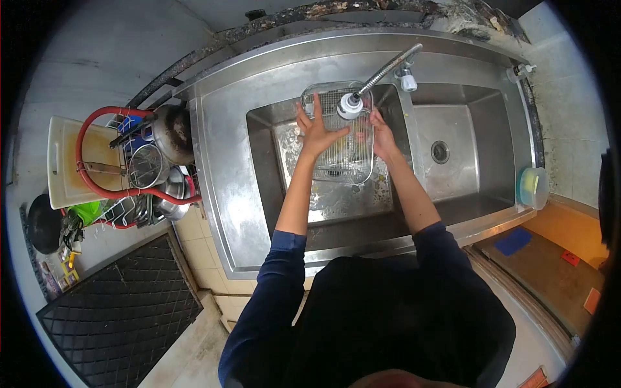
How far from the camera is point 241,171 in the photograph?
0.62 meters

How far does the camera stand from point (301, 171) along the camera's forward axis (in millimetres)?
420

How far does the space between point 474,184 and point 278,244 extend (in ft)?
3.34

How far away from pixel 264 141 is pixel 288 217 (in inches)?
21.81

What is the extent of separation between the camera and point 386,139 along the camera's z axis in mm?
449

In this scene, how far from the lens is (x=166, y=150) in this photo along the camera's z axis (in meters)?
0.55

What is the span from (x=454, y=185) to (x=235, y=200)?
38.91 inches

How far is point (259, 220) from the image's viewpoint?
64.6cm

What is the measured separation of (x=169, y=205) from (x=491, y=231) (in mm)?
1326

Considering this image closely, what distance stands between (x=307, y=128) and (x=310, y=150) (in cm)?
7.5

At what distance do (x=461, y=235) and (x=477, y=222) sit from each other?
0.09 meters

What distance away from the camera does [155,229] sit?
1298 millimetres

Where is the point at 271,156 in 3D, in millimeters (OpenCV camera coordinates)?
(-175, -191, 865)

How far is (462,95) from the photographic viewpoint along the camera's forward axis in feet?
2.31

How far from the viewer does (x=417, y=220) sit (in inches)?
15.11

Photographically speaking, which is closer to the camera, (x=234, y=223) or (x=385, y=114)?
(x=234, y=223)

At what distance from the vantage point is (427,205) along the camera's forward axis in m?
0.38

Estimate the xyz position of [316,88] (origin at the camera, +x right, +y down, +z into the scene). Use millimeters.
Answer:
(15, -296, 471)

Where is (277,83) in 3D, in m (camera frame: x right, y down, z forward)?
(-0.108, -0.375, 0.561)
